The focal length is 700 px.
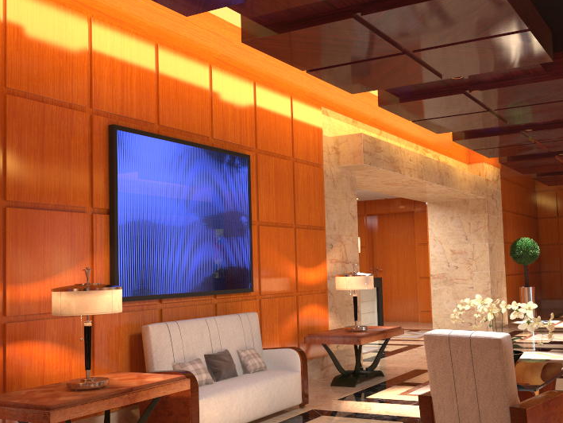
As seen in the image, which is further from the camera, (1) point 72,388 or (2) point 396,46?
(2) point 396,46

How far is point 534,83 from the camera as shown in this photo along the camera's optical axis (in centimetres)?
755

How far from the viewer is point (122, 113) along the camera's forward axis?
6024mm

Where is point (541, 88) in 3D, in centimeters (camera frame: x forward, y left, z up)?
(776, -291, 137)

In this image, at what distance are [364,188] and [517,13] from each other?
22.6ft

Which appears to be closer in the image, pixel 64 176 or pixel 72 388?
pixel 72 388

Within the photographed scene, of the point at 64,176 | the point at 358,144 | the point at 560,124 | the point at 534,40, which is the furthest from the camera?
the point at 560,124

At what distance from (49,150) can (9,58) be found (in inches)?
27.7

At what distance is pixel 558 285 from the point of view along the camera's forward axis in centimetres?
2025

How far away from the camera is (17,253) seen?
16.5 ft

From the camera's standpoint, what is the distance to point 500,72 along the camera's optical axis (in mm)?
7434

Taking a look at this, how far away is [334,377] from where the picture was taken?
8182mm

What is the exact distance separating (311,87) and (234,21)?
66.9 inches

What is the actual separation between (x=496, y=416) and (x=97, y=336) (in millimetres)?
3189

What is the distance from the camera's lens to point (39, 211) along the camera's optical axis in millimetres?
5218

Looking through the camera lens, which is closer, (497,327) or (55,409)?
(55,409)

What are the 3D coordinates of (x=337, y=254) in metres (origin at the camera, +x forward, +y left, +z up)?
(9.37, -0.76, -0.58)

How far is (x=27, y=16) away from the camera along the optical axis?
17.2ft

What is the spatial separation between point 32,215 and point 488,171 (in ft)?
38.3

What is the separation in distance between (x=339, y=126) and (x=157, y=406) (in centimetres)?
524

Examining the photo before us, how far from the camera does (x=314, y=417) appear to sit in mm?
6387

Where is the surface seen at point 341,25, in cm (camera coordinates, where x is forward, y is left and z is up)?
(561, -48, 149)

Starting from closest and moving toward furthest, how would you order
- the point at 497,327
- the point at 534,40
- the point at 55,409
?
the point at 55,409 → the point at 534,40 → the point at 497,327
